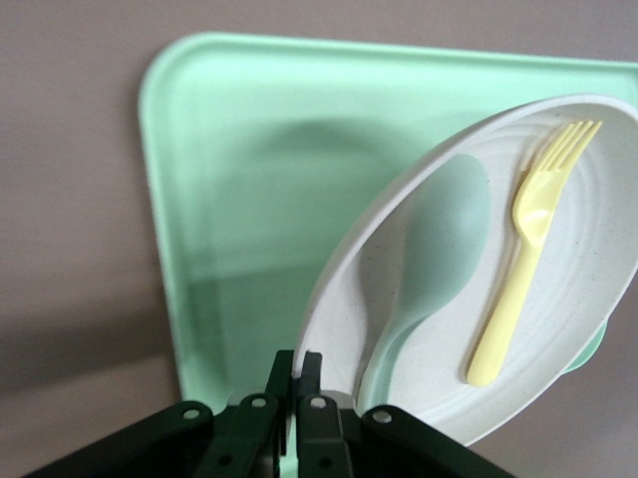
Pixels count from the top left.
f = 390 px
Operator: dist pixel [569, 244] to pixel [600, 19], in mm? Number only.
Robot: 181
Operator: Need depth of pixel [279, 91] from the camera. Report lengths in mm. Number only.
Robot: 184
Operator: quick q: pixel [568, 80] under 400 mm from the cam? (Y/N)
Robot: Y
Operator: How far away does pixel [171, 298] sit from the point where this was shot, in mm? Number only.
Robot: 183
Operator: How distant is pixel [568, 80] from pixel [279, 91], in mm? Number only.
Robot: 216
